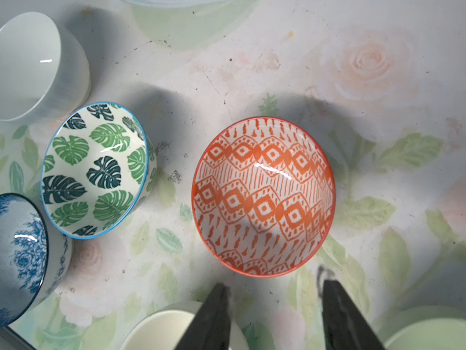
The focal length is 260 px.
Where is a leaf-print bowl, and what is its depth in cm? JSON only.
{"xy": [101, 158], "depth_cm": 29.3}
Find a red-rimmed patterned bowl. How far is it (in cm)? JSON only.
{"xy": [264, 180], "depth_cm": 25.4}
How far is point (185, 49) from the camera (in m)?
0.314
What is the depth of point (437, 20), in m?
0.255
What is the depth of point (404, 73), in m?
0.252
